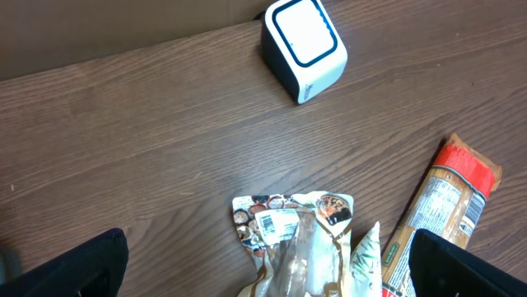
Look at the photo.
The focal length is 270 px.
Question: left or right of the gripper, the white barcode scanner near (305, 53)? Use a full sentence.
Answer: To reach the white barcode scanner near (305, 53), the hand has to go right.

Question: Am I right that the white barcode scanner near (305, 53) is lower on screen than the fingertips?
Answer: No.

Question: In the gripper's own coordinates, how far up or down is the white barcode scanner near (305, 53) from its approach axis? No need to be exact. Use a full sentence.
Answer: Measured in the wrist cam image, the white barcode scanner near (305, 53)'s vertical distance from the end effector's aim line is 3 centimetres up.

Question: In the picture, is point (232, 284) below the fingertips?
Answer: Yes.

